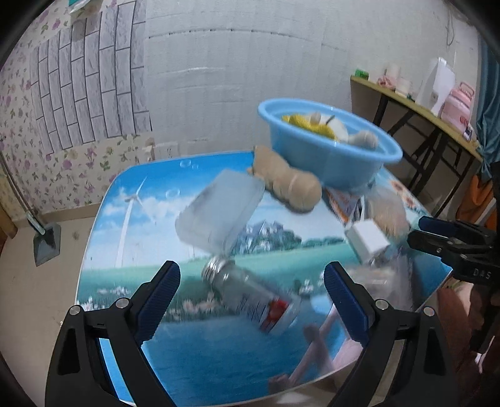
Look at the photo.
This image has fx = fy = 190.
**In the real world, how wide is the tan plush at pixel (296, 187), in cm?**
About 4.0 cm

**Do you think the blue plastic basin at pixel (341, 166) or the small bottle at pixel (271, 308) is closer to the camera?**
The small bottle

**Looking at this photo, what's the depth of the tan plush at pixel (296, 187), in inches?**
About 8.4 in

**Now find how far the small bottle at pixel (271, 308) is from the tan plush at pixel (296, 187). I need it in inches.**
About 5.4 in

